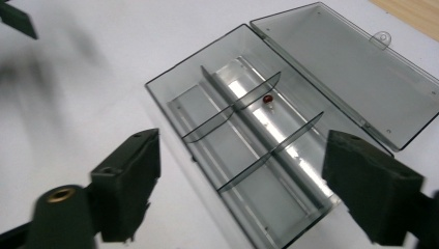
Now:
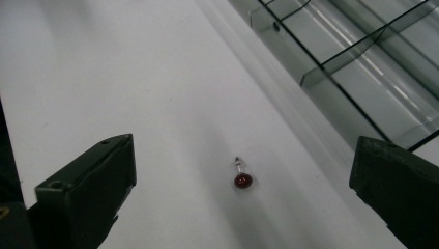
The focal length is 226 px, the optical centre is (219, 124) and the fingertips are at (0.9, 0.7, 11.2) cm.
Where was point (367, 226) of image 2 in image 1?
out of view
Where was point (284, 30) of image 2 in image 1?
[207, 145]
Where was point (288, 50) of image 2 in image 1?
[210, 161]
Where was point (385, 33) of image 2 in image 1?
[277, 149]
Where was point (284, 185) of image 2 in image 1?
out of view
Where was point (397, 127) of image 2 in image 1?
[288, 220]
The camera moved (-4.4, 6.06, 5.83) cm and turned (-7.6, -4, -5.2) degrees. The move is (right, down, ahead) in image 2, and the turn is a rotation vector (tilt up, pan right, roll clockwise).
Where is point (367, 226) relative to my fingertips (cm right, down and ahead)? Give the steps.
In image 1: out of view, so can't triangulate
Depth by eye ≈ 12.5 cm
Right of the camera = (x - centre x) * depth / focal length = (367 - 219) * 12.5 / 226 = 8.2 cm
Down from the camera = (y - centre y) * depth / focal length = (226 - 124) * 12.5 / 226 = 5.6 cm
Offset = (right, down, depth) - fingertips = (8.2, 5.6, 12.5) - (0.9, 0.7, 11.2) = (7.3, 4.9, 1.3) cm
Between the fingers? no
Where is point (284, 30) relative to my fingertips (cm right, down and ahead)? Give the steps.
In image 1: (207, 145)
Lens distortion: small
With the camera's turn undone = (207, 145) rotated by (7.6, 4, 5.2) degrees = (222, 115)
Disparity in y = 115 - 30 = 85 px
Pixels from centre = 115 - 124 = -9 px
Depth = (focal length * move down - pixels from centre * move ahead) / disparity = (226 * 6.06 - (-9) * 5.83) / 85 = (1369.56 - (-52.47)) / 85 = 1422.03 / 85 = 16.7 cm
Right of the camera = (x - centre x) * depth / focal length = (284 - 219) * 16.7 / 226 = 4.8 cm
Down from the camera = (y - centre y) * depth / focal length = (30 - 124) * 16.7 / 226 = -6.9 cm
Offset = (right, down, depth) - fingertips = (4.8, -6.9, 16.7) - (0.9, 0.7, 11.2) = (3.9, -7.6, 5.5) cm
Between the fingers? no
